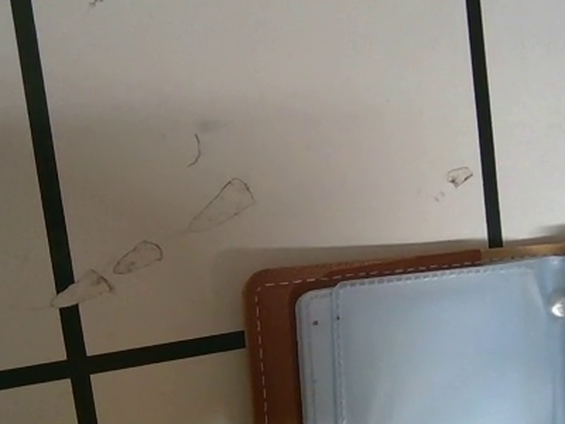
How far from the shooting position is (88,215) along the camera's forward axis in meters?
0.116

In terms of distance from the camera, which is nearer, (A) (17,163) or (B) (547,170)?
(A) (17,163)

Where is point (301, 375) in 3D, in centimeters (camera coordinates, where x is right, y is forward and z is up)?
(0.4, 12.0, -3.6)

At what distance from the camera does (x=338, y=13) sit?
12.9 cm

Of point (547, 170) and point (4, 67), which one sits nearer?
point (4, 67)

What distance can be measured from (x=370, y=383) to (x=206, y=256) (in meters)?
0.048

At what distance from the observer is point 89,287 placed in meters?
0.115

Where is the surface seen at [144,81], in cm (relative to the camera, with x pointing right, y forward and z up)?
(-2.9, 11.9, 2.7)

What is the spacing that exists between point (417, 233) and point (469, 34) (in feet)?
0.161

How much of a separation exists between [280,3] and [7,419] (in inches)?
4.13

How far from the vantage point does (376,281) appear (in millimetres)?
124

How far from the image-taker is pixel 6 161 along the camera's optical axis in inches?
4.44

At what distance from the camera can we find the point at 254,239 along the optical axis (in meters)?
0.123

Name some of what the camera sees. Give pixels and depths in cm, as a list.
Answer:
- card holder (476, 416): 12.7 cm

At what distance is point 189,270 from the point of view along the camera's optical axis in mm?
120

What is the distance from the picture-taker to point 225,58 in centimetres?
12.3

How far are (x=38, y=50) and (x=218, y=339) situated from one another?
0.070 m
